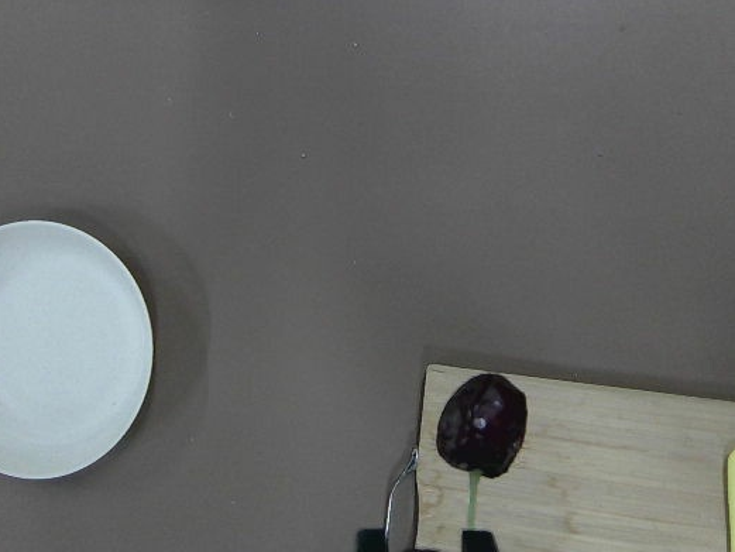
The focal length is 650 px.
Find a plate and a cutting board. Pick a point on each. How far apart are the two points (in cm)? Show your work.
Plate: at (37, 350), depth: about 53.0 cm
Cutting board: at (622, 462), depth: about 46.2 cm
Offset in the image plane: about 45.4 cm
Depth offset = 53.0 - 46.2 = 6.8 cm
Distance = sqrt(offset in the image plane^2 + depth offset^2) = sqrt(45.4^2 + 6.8^2) = 45.9 cm
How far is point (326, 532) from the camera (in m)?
0.499
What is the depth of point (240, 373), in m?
0.513
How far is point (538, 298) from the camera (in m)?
0.487
